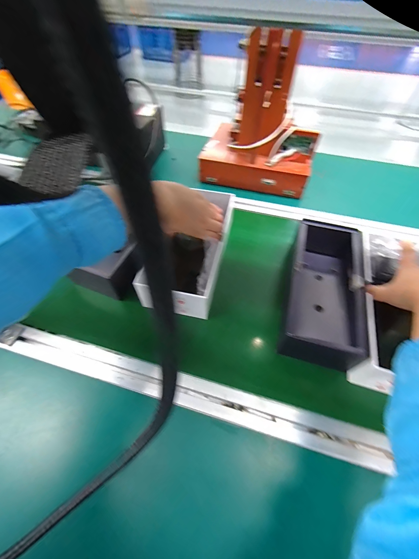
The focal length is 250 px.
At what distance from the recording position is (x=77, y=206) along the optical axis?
231 millimetres

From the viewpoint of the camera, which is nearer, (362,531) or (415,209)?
(362,531)

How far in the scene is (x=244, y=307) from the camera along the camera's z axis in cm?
47.8

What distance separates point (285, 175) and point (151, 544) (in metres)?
0.681

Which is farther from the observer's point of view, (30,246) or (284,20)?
(284,20)

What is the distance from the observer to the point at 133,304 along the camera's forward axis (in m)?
0.445

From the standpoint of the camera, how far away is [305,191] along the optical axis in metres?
1.006

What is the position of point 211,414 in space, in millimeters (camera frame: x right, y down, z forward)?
(3, 190, 346)

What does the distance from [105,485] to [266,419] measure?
0.223 m

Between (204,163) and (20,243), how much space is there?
51.3 centimetres

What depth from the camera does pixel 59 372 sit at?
1.199ft

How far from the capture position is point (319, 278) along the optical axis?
0.462 meters

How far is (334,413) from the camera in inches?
15.43

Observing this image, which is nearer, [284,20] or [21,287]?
[21,287]

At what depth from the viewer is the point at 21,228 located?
19.0 cm

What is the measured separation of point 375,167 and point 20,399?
49.55 inches

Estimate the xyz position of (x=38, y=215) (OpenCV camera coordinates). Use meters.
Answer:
(-0.141, -0.053, 0.203)

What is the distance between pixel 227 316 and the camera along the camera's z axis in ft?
1.558

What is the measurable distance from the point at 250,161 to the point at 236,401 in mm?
527

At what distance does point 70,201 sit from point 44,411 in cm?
29.7

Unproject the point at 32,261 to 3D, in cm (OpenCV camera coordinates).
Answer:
(-14.0, -1.5, 19.5)

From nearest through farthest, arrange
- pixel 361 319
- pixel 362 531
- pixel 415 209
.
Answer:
1. pixel 362 531
2. pixel 361 319
3. pixel 415 209

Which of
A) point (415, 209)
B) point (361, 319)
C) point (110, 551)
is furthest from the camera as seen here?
point (415, 209)
